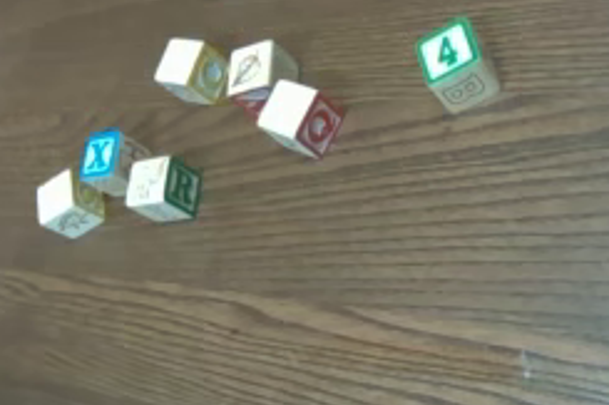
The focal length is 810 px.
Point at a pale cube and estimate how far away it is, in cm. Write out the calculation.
Position in the image: (68, 200)
Endpoints: (45, 183), (91, 228)
Size in pixels = sqrt((91 - 45)^2 + (228 - 183)^2) = 64 px
Actual size: about 4.2 cm
Distance from the camera = focal length * actual size / size in pixels = 810 * 4.2 / 64 = 53.2 cm
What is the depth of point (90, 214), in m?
0.528
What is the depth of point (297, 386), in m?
0.423
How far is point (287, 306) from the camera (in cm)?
44.0
